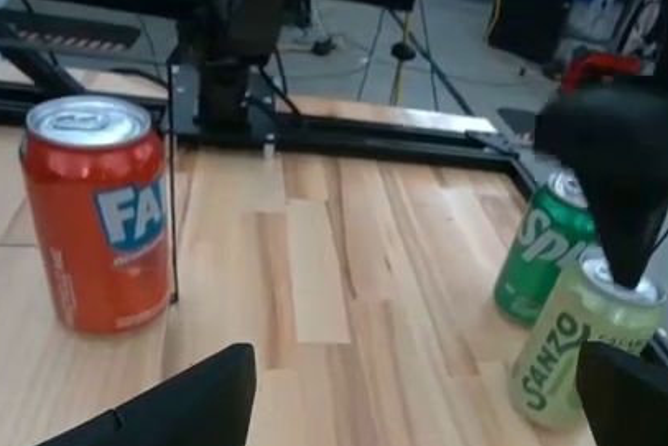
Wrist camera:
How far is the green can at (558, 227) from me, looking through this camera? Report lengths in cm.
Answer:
40.0 cm
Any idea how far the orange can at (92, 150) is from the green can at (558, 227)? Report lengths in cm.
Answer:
31.1 cm
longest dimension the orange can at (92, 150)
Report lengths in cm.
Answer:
12.7 cm
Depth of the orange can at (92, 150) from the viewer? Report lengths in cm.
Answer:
24.1 cm
